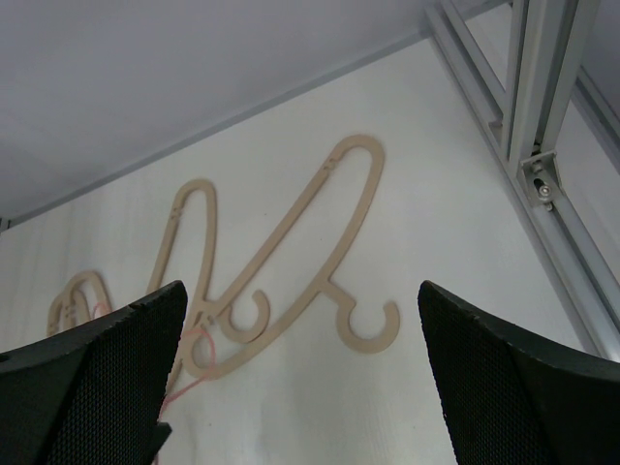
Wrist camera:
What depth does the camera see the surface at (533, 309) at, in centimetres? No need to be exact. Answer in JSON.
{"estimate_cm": 41}

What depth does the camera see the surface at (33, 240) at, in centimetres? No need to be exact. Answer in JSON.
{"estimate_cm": 80}

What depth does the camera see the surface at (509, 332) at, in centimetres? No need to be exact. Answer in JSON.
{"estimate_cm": 9}

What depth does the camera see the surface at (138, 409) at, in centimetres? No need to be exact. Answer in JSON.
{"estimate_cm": 11}

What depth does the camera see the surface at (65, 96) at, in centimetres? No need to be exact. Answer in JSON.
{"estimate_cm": 61}

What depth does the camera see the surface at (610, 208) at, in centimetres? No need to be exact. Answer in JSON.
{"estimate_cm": 41}

